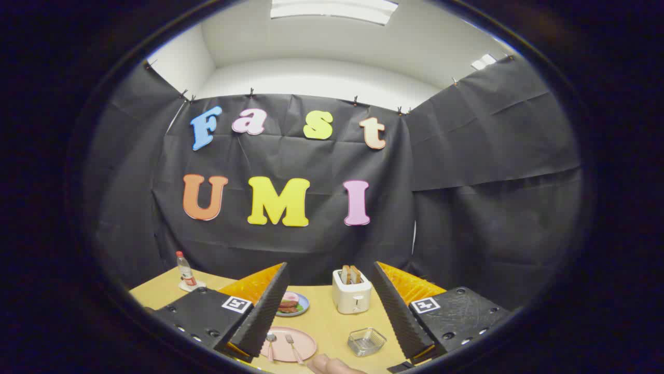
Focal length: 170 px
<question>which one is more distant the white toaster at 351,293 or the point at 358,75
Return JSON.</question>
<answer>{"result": "point at 358,75"}</answer>
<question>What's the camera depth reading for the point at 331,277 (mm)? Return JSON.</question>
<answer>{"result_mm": 856}</answer>
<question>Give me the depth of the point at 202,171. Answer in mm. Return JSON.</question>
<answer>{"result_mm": 740}</answer>
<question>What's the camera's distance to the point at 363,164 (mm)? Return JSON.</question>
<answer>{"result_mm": 1031}</answer>
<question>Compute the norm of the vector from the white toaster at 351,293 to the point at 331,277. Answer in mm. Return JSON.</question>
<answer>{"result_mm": 431}</answer>
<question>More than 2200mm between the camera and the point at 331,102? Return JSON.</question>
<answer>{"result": false}</answer>
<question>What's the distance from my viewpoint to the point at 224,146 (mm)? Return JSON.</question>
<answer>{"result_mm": 801}</answer>
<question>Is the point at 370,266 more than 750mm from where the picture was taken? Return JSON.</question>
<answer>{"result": true}</answer>
